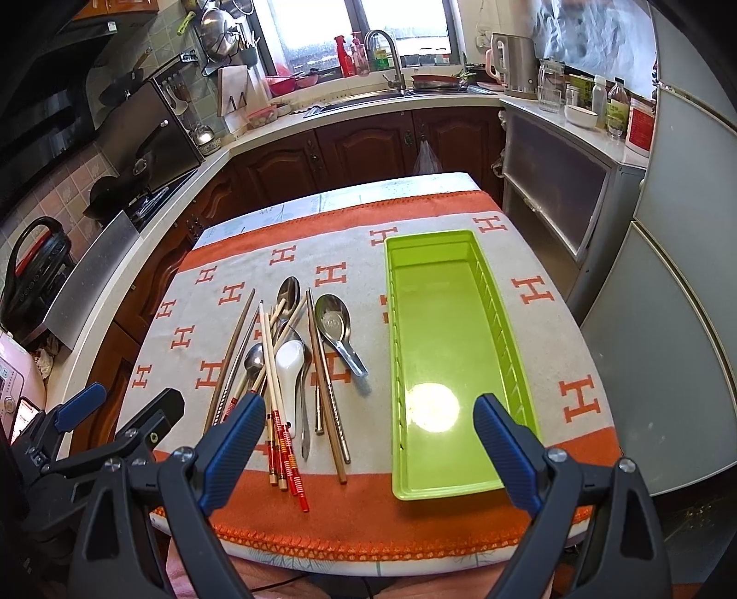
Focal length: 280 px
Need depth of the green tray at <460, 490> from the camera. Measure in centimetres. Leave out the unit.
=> 17
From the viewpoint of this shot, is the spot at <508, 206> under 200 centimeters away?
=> Yes.
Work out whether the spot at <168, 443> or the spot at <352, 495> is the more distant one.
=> spot at <168, 443>
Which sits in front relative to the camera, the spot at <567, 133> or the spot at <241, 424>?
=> spot at <241, 424>
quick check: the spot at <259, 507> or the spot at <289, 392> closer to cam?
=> spot at <259, 507>
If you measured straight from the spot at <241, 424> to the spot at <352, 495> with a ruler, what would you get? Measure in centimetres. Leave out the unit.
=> 18
